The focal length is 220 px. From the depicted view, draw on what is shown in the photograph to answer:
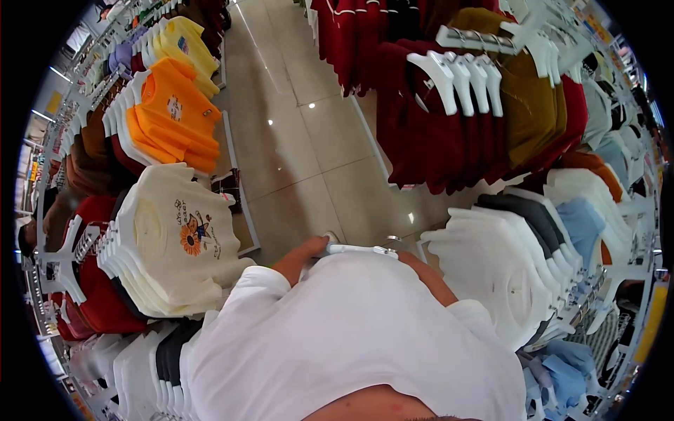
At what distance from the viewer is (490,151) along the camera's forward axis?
16.53 inches

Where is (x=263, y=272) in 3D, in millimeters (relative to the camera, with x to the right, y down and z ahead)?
(-158, 101, 382)

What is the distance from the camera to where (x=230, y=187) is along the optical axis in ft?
4.189

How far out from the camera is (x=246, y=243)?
1252 millimetres

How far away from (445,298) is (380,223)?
997mm

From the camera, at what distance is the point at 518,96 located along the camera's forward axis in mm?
326

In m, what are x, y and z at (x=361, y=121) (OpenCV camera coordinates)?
(0.103, -0.665, 1.354)

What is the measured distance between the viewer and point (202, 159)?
782mm

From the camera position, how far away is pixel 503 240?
14.85 inches

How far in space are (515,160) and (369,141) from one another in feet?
3.497

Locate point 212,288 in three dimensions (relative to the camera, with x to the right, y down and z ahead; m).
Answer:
(-0.388, 0.198, 0.515)

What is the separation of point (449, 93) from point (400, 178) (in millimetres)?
461

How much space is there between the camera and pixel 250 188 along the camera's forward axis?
1.328 meters

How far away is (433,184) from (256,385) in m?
0.596

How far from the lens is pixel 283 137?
1.406 metres

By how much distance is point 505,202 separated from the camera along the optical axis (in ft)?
1.392

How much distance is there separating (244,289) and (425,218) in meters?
1.229
